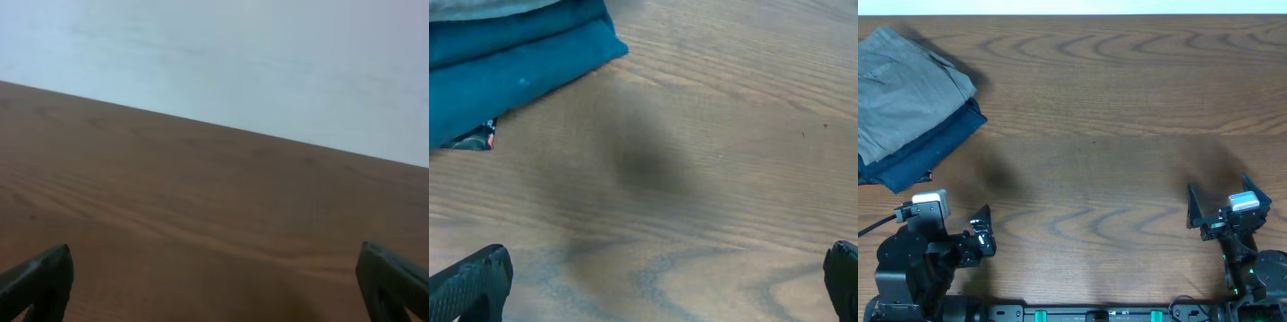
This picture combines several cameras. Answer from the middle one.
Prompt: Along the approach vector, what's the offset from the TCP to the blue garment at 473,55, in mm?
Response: Roughly 207mm.

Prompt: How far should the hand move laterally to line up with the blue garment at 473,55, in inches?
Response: Left: 6.4in.

